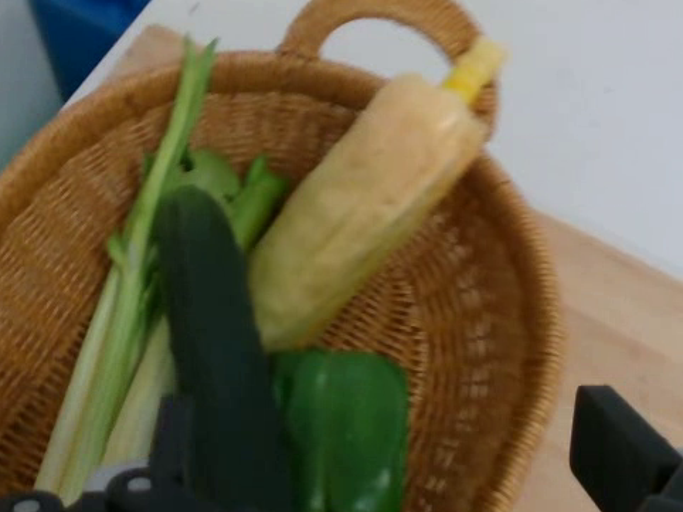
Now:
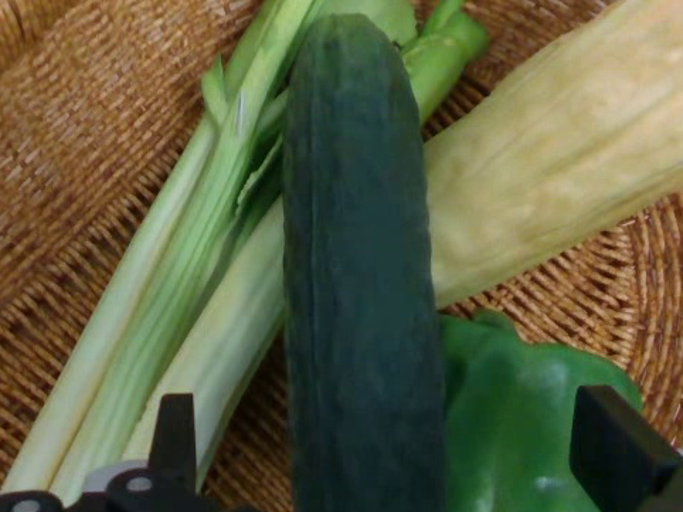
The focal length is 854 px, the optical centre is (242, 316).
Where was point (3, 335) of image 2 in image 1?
[7, 433]
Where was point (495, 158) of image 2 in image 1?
[284, 251]
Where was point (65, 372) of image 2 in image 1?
[50, 443]
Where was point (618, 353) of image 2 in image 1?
[420, 362]
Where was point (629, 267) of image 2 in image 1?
[415, 305]
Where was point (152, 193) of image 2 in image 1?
[89, 320]
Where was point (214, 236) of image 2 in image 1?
[131, 335]
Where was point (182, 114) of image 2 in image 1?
[102, 268]
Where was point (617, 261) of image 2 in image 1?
[406, 303]
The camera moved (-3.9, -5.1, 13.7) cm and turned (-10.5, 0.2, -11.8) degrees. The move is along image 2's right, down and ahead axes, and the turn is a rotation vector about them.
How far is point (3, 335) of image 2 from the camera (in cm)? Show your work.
Match in image 1: (7, 433)
Lens distortion: small
Corrected for the turn = (7, 433) rotated by (10.5, -0.2, 11.8) degrees = (2, 226)
Shift in y = 226 - 335 = -109 px
Pixels from centre = 226 - 316 = -90 px
Depth = (focal length * move down - pixels from centre * move ahead) / shift = (854 * (-5.1) - (-90) * 13.7) / (-109) = (-4355.4 - (-1233)) / (-109) = -3122.4 / (-109) = 28.6 cm
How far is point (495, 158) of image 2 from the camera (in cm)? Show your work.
Match in image 1: (284, 251)
Lens distortion: small
Corrected for the turn = (284, 251) rotated by (10.5, -0.2, 11.8) degrees = (311, 101)
Shift in x = 311 - 495 = -184 px
Pixels from centre = 311 - 242 = 69 px
Depth = (focal length * move right - pixels from centre * move ahead) / shift = (854 * (-3.9) - 69 * 13.7) / (-184) = (-3330.6 - 945.3) / (-184) = -4275.9 / (-184) = 23.2 cm
